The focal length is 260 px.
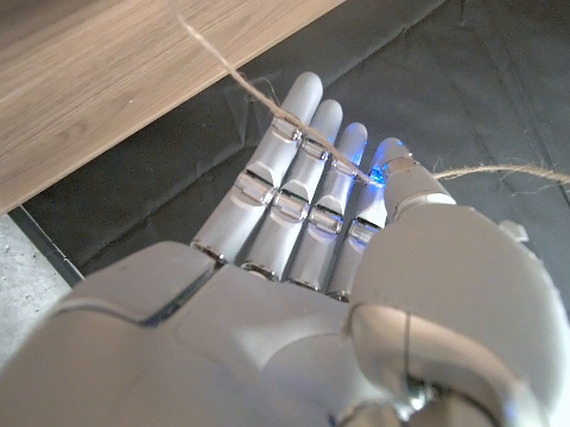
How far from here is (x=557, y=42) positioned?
14.81 inches

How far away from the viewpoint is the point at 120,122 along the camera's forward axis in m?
0.388

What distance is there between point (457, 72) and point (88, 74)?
18.89 inches

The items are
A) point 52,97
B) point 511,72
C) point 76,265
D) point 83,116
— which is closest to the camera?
point 52,97

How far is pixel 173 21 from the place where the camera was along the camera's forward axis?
279 mm

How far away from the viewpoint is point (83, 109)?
326 millimetres

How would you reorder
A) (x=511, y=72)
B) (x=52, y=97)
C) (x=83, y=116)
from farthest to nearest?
(x=511, y=72)
(x=83, y=116)
(x=52, y=97)

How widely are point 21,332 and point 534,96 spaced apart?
88.0cm

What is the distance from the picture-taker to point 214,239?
0.093m

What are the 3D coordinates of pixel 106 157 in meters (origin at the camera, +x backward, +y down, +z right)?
(-0.459, -0.081, -0.277)

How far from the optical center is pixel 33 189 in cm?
42.7

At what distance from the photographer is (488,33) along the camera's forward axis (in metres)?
0.385

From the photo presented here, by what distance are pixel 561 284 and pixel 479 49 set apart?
407 mm

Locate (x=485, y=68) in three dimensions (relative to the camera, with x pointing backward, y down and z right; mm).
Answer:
(-389, -213, 317)

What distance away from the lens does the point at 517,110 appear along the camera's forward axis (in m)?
0.390

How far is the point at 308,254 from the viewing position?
0.360 feet

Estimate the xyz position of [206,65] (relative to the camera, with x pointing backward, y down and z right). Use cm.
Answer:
(-36.9, -17.9, -10.1)

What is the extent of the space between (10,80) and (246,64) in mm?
262

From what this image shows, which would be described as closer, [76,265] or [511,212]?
[511,212]

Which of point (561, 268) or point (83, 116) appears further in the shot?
point (561, 268)

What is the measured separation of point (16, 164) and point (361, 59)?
466mm

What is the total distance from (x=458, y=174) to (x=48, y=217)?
679 millimetres

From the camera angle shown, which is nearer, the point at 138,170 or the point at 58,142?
the point at 58,142
